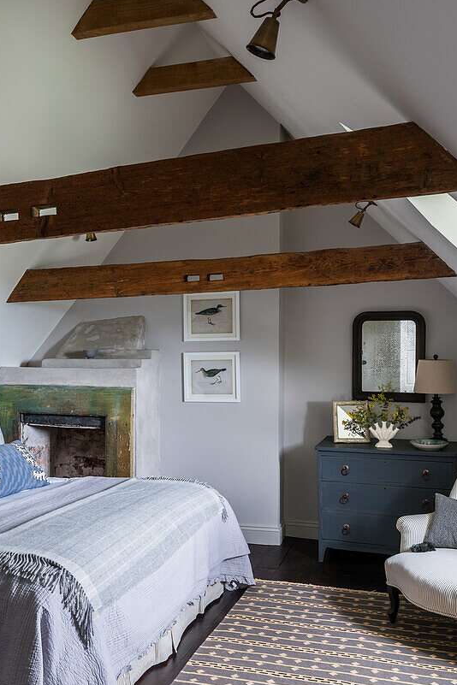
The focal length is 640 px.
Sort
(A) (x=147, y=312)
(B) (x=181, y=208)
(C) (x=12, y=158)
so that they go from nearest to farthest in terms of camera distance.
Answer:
(B) (x=181, y=208)
(C) (x=12, y=158)
(A) (x=147, y=312)

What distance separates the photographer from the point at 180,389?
515cm

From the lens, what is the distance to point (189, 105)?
4.83 metres

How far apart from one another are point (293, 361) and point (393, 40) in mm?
3740

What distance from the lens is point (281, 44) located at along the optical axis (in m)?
2.44

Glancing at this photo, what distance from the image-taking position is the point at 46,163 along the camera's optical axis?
4.01 meters

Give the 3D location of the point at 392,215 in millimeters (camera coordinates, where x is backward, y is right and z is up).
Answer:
(-3718, 943, 733)

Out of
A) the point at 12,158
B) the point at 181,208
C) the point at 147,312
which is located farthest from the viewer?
the point at 147,312

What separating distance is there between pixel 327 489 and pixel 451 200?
223 cm

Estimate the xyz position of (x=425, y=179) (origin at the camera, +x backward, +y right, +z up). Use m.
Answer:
(-2.04, 0.62, 0.51)

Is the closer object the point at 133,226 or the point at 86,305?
the point at 133,226

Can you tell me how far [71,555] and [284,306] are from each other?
305cm

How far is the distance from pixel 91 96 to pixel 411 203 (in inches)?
82.0

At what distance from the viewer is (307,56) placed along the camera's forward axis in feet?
7.53

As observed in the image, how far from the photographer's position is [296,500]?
16.6 feet

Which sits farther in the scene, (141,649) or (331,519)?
(331,519)

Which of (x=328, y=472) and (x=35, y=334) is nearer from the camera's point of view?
(x=328, y=472)

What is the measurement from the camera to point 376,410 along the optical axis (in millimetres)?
4722

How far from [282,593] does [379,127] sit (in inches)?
110

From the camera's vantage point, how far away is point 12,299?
4801 mm

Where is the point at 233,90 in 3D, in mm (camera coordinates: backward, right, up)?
(-5075, 35, 1987)

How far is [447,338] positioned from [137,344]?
2.36 m

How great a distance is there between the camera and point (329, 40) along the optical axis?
75.3 inches
